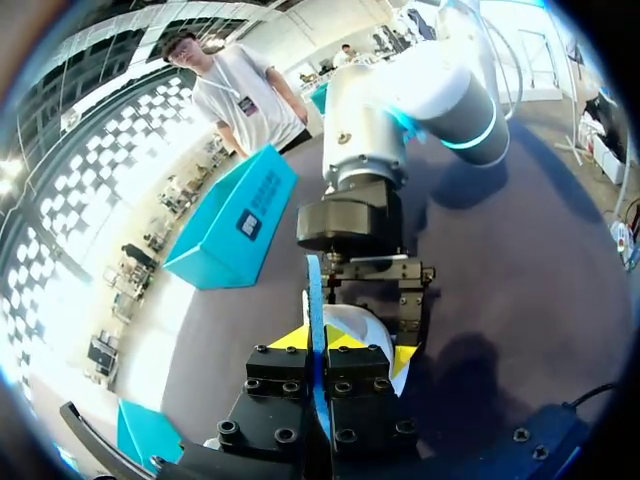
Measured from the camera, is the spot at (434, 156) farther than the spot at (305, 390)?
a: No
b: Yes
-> b
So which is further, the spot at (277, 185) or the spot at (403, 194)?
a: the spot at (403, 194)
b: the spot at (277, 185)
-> b
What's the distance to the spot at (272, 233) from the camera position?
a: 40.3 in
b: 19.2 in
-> b
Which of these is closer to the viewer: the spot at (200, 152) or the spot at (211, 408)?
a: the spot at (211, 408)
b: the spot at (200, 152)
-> a
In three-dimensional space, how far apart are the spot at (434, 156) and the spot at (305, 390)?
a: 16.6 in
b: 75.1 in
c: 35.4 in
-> a
